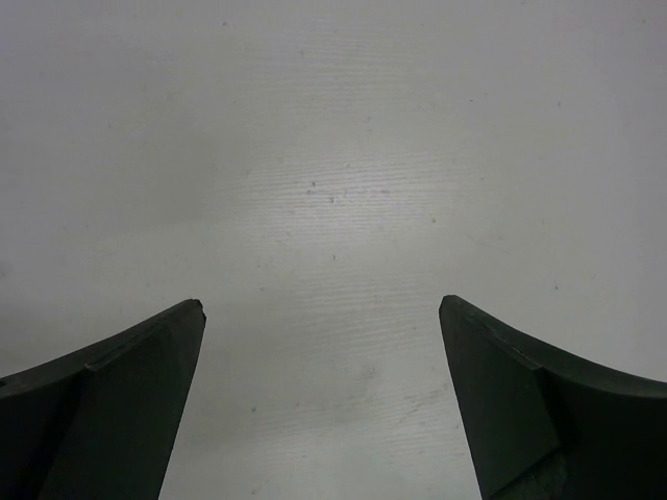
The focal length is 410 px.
Question: Quick check: how far is the surface at (588, 93) from the surface at (93, 90)?
a: 0.406 meters
b: 0.665 meters
Answer: a

Question: How far off is the surface at (5, 248) from the surface at (486, 130)?
a: 0.686 meters
b: 0.112 meters
c: 0.204 meters
d: 0.375 meters
Answer: d

Question: Work out how far the surface at (5, 248) is from the camera's viewpoint.
a: 0.432 meters
b: 0.283 meters
Answer: b

Question: I'm wondering how far the surface at (494, 408) is from the surface at (389, 283).
a: 0.078 meters
b: 0.230 meters
c: 0.395 meters
d: 0.134 meters
Answer: b

Question: Please tell me the depth of the surface at (588, 93) as seen from the camera.
a: 0.177 meters
b: 0.361 meters
Answer: b

Question: Could you estimate how far the surface at (494, 408) is from the camera?
a: 0.064 meters
b: 0.099 meters
Answer: b

Question: distance from camera to the surface at (186, 208)?
a: 0.303 meters
b: 0.468 meters
c: 0.197 meters
Answer: a

